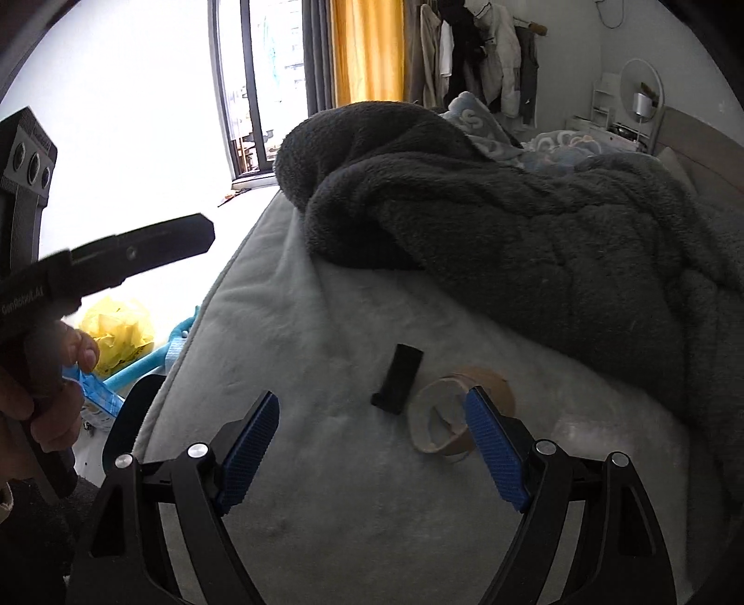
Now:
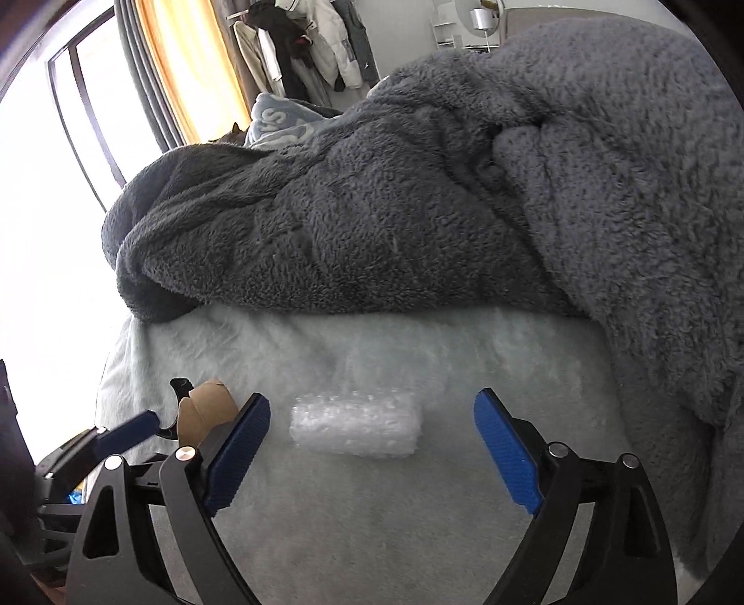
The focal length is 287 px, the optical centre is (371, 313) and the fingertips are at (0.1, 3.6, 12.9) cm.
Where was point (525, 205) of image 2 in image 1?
[694, 335]
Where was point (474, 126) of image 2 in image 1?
[674, 252]
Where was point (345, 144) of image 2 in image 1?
[599, 213]
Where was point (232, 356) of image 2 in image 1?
[450, 343]
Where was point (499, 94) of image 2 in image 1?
[706, 246]
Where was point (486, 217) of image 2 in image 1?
[676, 332]
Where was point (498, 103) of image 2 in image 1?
[702, 252]
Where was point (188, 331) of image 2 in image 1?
[381, 290]
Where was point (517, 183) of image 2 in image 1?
[692, 316]
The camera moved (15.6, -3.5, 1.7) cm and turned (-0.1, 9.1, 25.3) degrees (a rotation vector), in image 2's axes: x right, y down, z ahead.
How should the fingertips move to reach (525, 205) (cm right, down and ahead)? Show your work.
Match in image 1: (694, 335)
Lens distortion: too large to triangulate
Depth ≈ 15.4 cm
Right of the camera ≈ 9.8 cm
Down from the camera ≈ -6.9 cm
Offset = (right, down, depth) - fingertips = (9.8, -6.9, 15.4) - (0.1, 3.6, 12.9) = (9.7, -10.5, 2.5) cm
Between the fingers? no
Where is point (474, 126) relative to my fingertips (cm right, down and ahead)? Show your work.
Match in image 1: (674, 252)
Lens distortion: too large to triangulate
Depth ≈ 19.8 cm
Right of the camera ≈ 9.0 cm
Down from the camera ≈ -16.3 cm
Offset = (right, down, depth) - fingertips = (9.0, -16.3, 19.8) - (0.1, 3.6, 12.9) = (8.9, -19.9, 6.9) cm
Between the fingers? no
